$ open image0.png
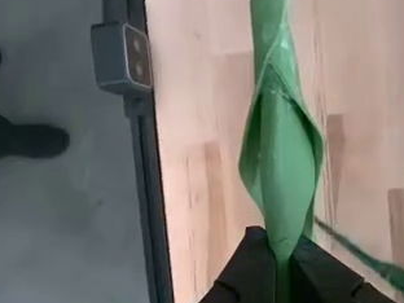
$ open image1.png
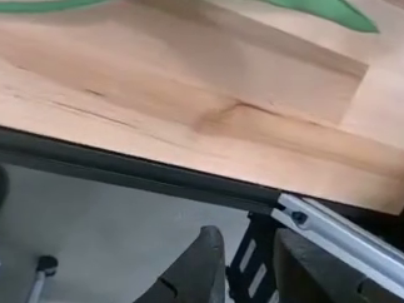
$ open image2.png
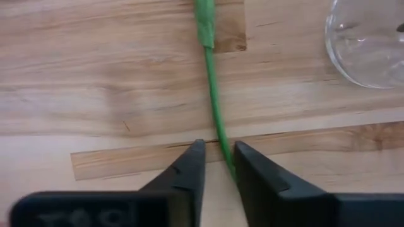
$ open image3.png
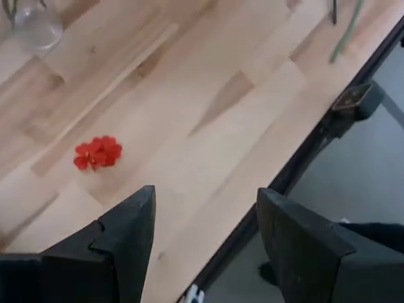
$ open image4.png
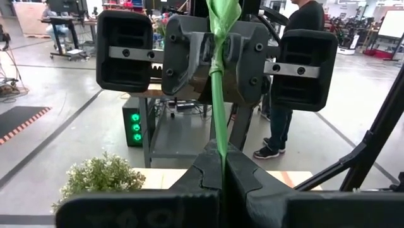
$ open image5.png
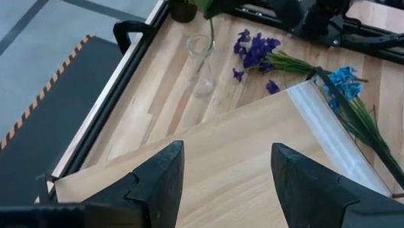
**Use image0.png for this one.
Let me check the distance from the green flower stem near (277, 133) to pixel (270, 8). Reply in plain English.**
Looks like 2.5 cm.

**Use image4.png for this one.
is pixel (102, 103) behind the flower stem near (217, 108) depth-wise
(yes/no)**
Yes.

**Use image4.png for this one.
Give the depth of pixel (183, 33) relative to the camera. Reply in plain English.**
I'd say 14.4 cm.

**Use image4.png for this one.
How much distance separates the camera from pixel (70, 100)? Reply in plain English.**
Maybe 311.9 cm.

